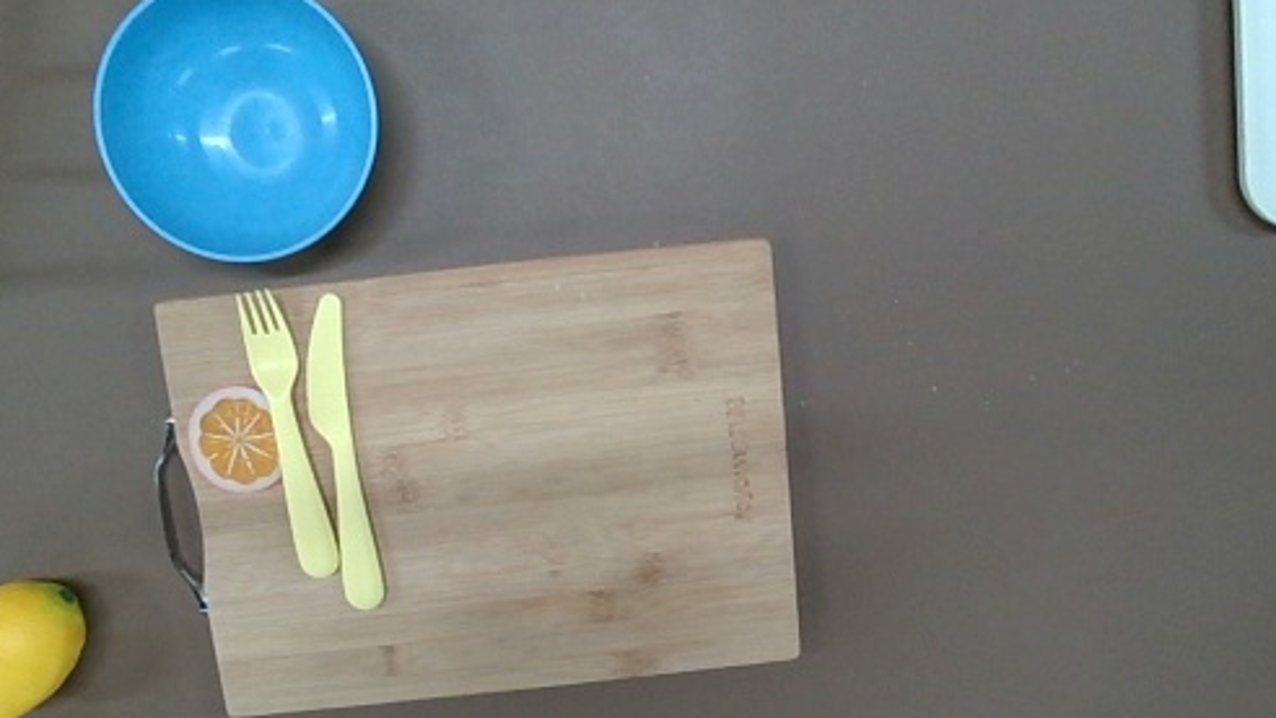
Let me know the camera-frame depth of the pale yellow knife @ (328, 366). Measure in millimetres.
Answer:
535 millimetres.
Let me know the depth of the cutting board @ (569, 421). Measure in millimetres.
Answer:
546 millimetres.
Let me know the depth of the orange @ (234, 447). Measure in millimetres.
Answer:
539 millimetres.
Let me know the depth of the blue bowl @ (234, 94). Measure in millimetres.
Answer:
513 millimetres.
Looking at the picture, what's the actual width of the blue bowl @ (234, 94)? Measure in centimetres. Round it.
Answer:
13 centimetres.
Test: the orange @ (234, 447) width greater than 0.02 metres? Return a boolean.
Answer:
True
